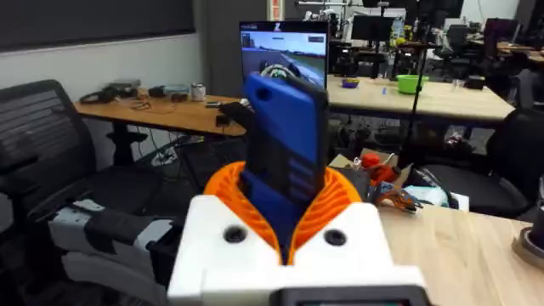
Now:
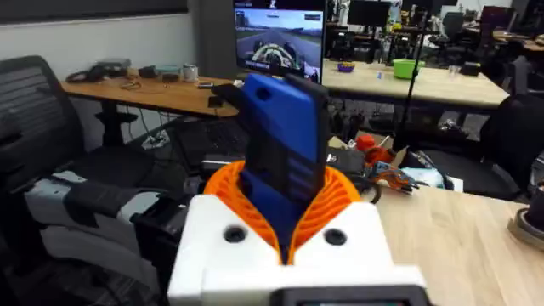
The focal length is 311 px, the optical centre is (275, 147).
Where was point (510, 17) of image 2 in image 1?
[514, 28]
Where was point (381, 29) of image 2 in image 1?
[384, 43]
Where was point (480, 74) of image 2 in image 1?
[485, 87]
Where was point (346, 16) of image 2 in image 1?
[350, 32]
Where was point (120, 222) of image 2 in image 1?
[136, 249]
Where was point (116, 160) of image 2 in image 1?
[126, 178]
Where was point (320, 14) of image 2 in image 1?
[323, 36]
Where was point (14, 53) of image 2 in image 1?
[30, 78]
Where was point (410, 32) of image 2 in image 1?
[413, 47]
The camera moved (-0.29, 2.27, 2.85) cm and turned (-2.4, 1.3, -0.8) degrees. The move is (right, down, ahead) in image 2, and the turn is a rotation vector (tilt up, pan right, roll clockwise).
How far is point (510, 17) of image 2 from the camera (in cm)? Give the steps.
Same point in image 1: (514, 28)
Lens distortion: small
Corrected for the turn = (514, 28) rotated by (2.4, -1.3, 0.8) degrees = (509, 18)
Shift in x = 509 - 510 = -1 px, too small to triangulate
Depth ~ 558.8 cm
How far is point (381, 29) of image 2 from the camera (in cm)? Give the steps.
Same point in image 1: (384, 43)
Lens distortion: small
Corrected for the turn = (384, 43) rotated by (2.4, -1.3, 0.8) degrees = (379, 31)
Shift in x = 379 - 381 = -2 px, too small to triangulate
Depth ~ 502.9 cm
